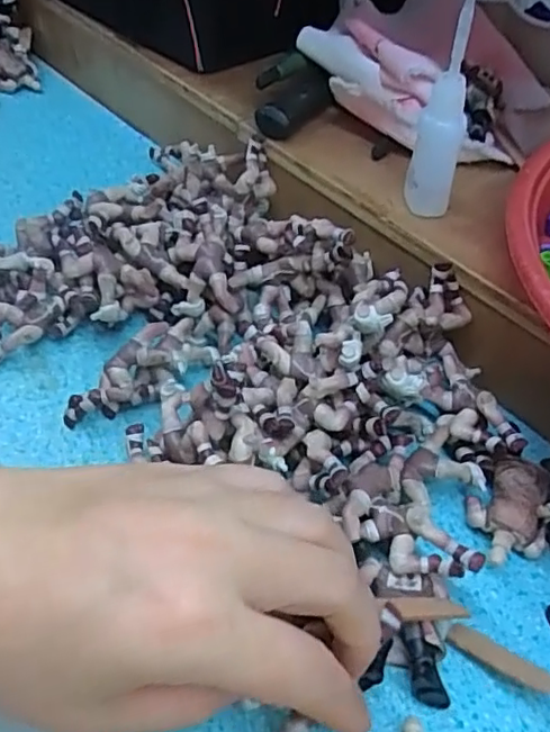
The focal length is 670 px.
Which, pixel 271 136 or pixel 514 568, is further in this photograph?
pixel 271 136

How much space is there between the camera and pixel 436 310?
32.3 centimetres

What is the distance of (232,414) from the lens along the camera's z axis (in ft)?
0.916

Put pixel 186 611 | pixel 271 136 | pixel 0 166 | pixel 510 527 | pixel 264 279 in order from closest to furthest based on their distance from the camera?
pixel 186 611
pixel 510 527
pixel 264 279
pixel 271 136
pixel 0 166

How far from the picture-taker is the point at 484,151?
0.377m

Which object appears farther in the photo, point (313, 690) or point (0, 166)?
point (0, 166)

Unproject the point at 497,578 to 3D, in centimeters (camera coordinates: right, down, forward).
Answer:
(9.2, 8.8, 27.1)

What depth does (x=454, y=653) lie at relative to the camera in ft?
0.815

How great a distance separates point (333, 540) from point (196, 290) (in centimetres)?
17.9

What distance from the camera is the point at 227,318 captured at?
0.342 metres

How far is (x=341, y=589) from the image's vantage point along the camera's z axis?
7.57 inches

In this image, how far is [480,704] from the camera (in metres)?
0.237

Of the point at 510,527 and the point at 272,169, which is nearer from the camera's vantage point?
the point at 510,527

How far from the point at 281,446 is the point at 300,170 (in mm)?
180

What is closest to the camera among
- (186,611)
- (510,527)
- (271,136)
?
(186,611)

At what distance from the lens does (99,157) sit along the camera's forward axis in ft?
1.599

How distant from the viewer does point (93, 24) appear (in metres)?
0.507

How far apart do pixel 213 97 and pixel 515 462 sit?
0.967 feet

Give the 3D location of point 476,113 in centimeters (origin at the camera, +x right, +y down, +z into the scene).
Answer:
(11.5, -14.4, 37.9)

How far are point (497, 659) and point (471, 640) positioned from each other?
1.1cm

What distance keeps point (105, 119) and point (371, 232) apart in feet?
0.905

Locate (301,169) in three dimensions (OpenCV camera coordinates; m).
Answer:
(0.016, -0.112, 0.386)

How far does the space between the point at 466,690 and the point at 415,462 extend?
3.61 inches
